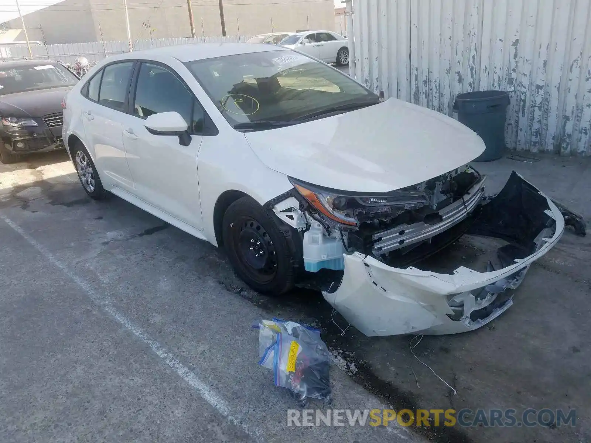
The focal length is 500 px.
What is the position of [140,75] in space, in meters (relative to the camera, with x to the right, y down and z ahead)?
(-1.41, -1.33, 4.58)

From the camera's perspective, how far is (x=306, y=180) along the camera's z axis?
3.14 m

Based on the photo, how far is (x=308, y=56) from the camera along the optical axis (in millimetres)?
4812

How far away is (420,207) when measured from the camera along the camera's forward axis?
10.9 feet

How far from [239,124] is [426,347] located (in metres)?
2.03

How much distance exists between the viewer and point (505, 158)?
671 cm

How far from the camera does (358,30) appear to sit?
7.89 meters

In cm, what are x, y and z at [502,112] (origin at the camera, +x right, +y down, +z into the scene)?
(263, -139, 641)

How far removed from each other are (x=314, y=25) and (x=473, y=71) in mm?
46330

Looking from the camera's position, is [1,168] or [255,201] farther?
[1,168]

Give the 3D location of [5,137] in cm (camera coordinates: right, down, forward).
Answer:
(-453, -131, 786)

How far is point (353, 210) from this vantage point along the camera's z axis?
3133 mm

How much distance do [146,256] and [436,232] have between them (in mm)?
2708

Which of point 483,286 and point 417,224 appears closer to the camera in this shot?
point 483,286

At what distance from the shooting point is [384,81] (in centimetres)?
788

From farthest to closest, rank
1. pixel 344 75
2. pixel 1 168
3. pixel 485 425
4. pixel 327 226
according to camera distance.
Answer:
pixel 1 168, pixel 344 75, pixel 327 226, pixel 485 425

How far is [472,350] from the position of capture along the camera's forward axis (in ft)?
10.4

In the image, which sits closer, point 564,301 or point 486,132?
point 564,301

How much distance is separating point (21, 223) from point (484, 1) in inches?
251

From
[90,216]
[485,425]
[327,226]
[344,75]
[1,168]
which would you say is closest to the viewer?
[485,425]

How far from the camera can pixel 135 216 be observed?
18.8ft

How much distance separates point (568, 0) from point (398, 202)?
466cm

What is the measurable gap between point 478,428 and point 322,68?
11.0 feet
